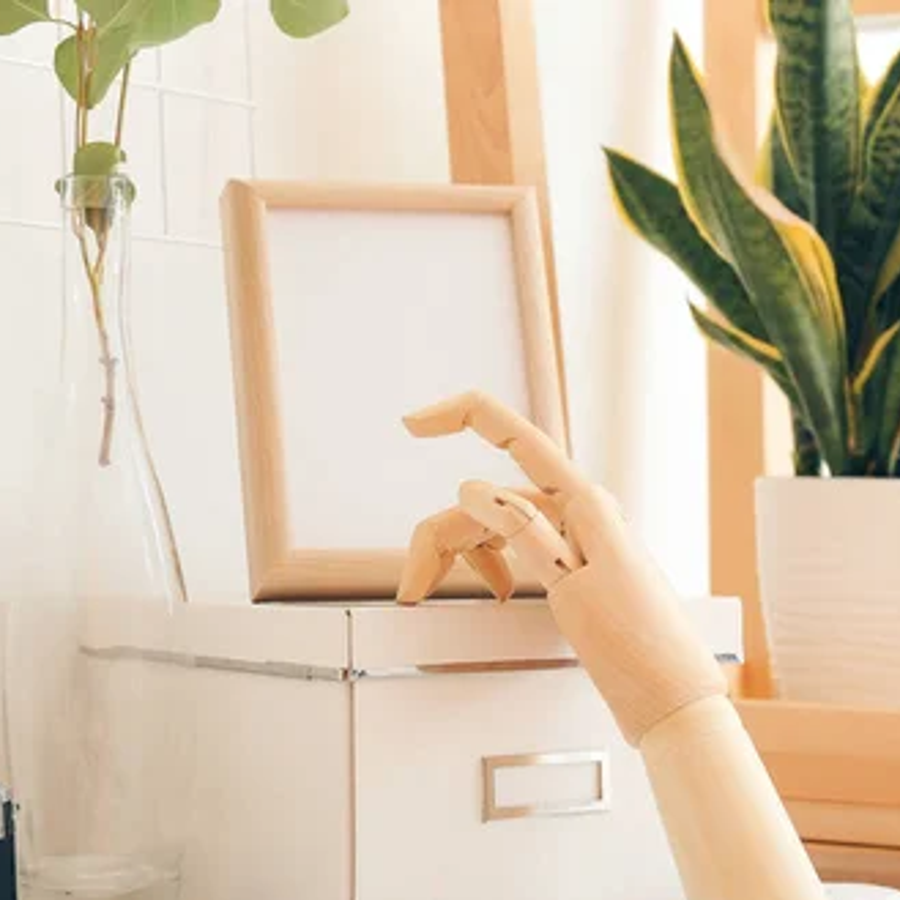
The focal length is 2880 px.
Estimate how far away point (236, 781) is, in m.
1.288
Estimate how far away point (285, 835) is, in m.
1.260
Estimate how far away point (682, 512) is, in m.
1.925
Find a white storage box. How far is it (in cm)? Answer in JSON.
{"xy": [414, 775], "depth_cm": 124.8}
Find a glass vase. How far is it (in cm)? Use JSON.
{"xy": [94, 625], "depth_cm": 125.5}
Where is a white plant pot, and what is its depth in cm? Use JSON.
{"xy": [863, 589], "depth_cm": 168.2}
